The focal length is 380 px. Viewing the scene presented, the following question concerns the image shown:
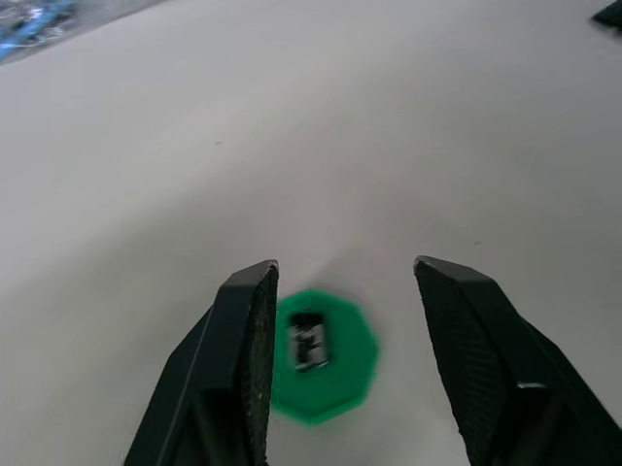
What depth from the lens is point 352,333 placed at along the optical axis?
0.454 ft

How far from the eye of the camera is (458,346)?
0.074 m

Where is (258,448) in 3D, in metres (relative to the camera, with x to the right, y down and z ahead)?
(-0.009, 0.038, 0.066)

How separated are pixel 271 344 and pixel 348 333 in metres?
0.061

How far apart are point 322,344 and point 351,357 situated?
0.037ft

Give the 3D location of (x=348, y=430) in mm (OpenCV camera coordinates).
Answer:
(11, 63, 120)

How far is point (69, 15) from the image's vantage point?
1.177 ft

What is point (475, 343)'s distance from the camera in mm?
66

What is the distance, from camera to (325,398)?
0.400ft

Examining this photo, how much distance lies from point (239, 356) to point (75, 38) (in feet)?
1.439

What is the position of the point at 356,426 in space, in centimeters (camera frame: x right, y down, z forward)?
(1.4, 6.1, 12.0)

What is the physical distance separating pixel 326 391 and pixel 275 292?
0.168 ft

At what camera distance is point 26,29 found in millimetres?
339

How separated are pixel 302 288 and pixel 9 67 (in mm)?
376

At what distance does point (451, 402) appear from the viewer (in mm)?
79

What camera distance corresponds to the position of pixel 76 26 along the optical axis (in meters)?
0.367

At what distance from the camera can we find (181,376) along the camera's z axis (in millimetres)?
60
